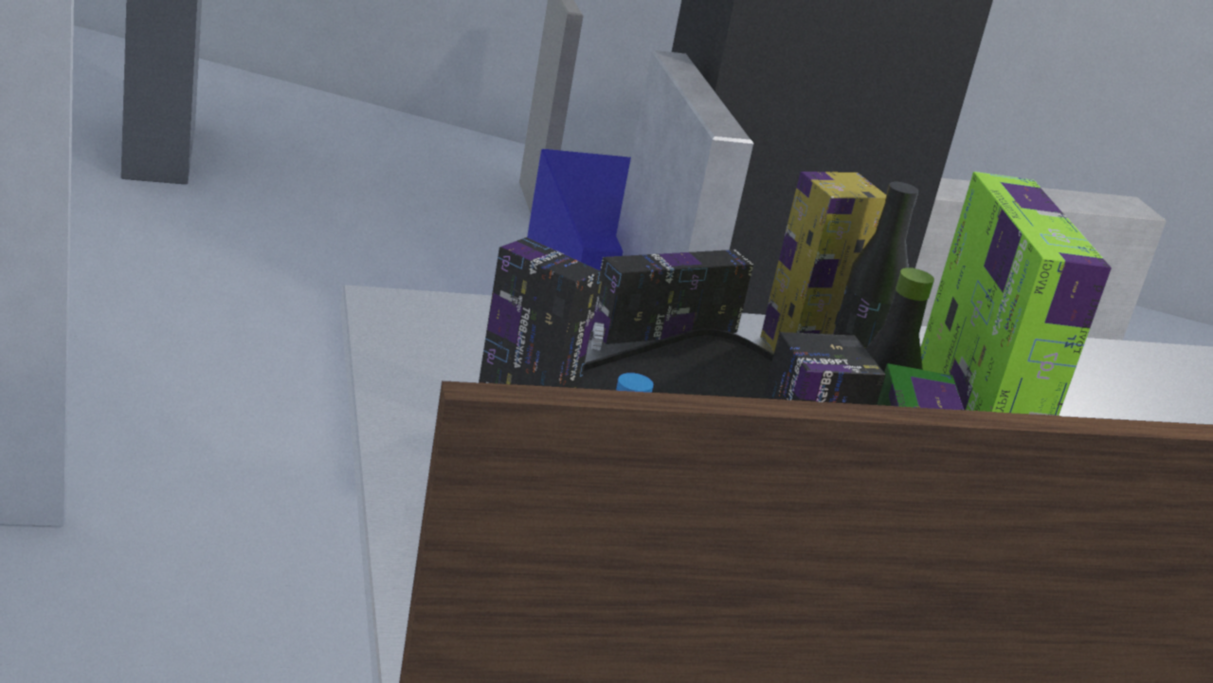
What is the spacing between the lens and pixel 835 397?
1.242 m

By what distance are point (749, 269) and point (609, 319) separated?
0.172 m

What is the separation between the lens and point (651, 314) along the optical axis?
1.630 meters

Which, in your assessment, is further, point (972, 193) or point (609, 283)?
point (609, 283)

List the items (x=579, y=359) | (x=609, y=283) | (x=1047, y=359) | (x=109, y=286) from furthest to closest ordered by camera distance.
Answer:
(x=109, y=286) > (x=609, y=283) > (x=579, y=359) > (x=1047, y=359)

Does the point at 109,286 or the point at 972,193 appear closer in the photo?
the point at 972,193

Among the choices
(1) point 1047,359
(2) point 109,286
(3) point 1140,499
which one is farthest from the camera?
(2) point 109,286

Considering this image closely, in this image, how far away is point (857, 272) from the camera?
155.7 cm

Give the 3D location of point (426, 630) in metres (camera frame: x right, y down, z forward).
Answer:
(-0.102, 0.164, 0.864)

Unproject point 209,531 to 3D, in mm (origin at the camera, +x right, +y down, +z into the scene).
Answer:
(-686, 328, 2630)

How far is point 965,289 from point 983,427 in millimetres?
545

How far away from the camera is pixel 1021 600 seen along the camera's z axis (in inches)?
37.04

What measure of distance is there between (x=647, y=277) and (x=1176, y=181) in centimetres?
298.6

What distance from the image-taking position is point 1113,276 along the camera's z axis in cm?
353.3

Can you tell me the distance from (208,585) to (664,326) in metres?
1.188

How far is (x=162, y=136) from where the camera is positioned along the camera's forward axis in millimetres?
3843

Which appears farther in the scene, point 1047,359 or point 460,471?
point 1047,359

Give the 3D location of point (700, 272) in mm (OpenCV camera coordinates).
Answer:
(101, -74, 1635)

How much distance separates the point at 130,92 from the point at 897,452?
327.7cm

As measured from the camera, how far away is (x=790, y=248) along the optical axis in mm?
1636

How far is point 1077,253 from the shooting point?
1263 millimetres

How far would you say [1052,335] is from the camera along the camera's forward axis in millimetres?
1275

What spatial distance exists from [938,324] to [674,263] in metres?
0.309
